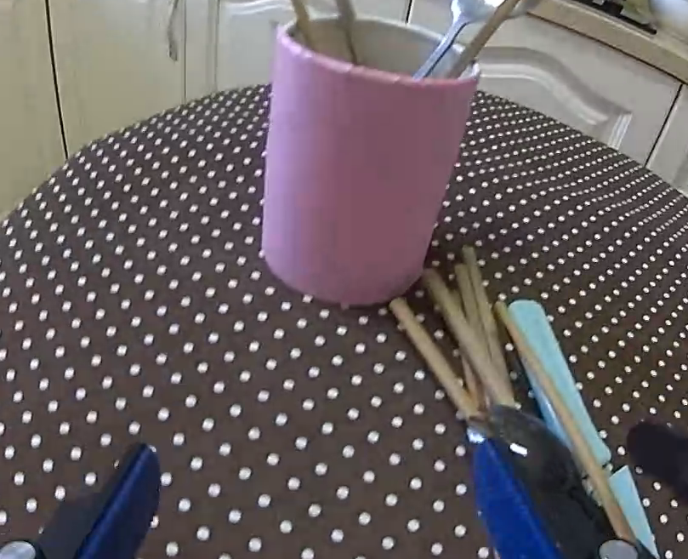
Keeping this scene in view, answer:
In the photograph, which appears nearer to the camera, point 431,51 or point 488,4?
point 488,4

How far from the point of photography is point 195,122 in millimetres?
345

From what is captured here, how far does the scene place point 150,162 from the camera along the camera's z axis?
30.1 centimetres

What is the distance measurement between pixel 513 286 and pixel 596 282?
6.3cm

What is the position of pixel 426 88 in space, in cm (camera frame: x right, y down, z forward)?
(2.8, -6.5, 16.9)

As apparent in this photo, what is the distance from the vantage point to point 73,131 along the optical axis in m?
1.145

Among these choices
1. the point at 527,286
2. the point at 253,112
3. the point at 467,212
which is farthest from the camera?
the point at 253,112

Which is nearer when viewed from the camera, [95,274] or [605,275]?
[95,274]

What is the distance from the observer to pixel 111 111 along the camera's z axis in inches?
41.76

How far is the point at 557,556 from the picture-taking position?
7.3 centimetres

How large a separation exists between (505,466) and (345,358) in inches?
4.62

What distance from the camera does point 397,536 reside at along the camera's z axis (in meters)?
0.161

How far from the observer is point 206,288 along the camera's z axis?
23.3 cm

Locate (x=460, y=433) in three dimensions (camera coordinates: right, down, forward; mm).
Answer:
(46, 59, 195)

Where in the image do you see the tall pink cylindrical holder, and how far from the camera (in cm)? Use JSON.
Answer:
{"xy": [361, 169], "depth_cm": 19.1}

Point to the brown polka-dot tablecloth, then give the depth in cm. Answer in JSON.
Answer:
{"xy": [225, 424], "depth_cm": 18.3}

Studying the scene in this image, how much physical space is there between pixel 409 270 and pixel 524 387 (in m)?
0.074

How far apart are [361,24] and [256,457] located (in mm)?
189

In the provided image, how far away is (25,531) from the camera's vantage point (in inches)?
5.37
